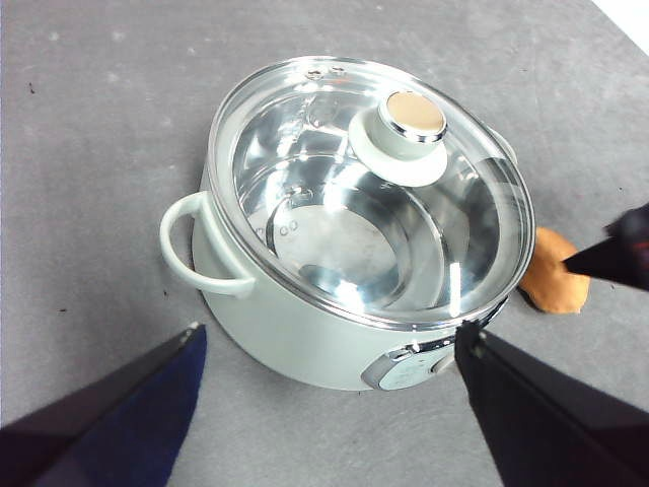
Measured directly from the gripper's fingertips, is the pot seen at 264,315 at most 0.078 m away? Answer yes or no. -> No
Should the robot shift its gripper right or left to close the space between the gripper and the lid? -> Left
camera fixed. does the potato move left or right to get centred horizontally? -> Left
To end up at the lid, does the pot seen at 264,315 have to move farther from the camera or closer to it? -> Farther
